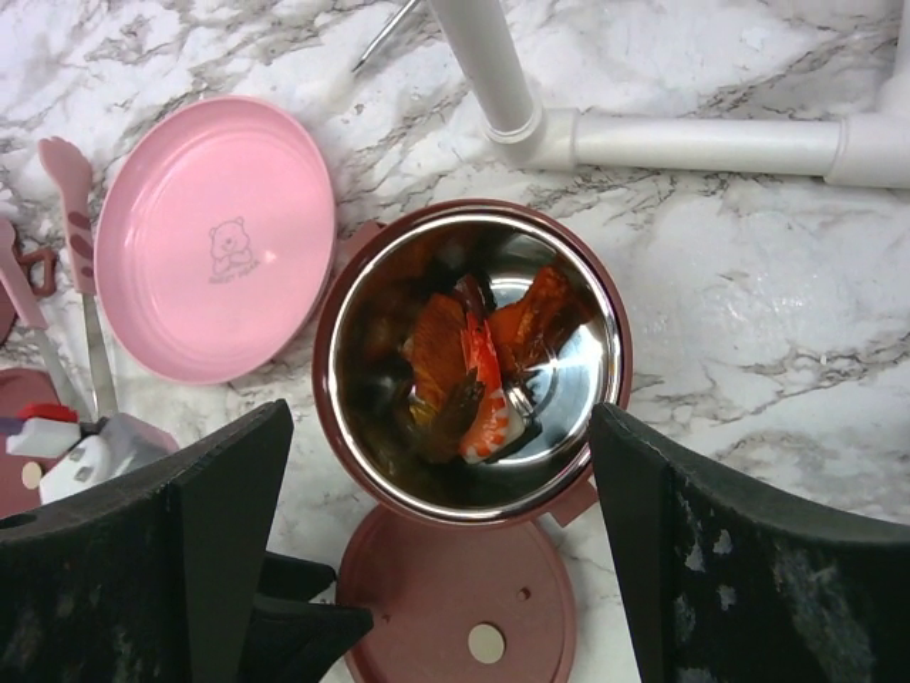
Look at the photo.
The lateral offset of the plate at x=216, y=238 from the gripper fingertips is seven inches left.
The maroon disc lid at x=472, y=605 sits eight inches from the gripper's fingertips.
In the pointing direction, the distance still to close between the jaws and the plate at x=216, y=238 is nine inches.
